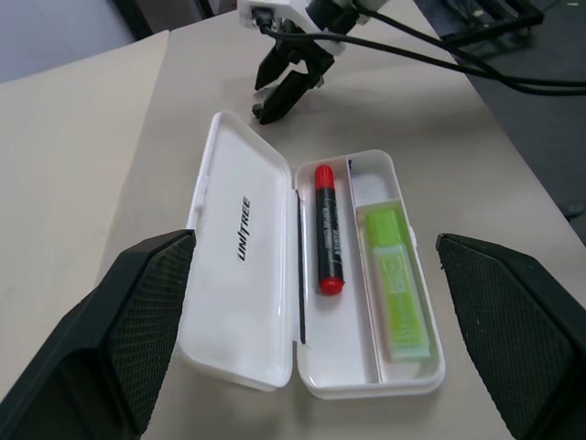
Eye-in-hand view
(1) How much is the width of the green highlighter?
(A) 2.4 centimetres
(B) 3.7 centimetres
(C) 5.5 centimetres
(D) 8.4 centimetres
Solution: (A) 2.4 centimetres
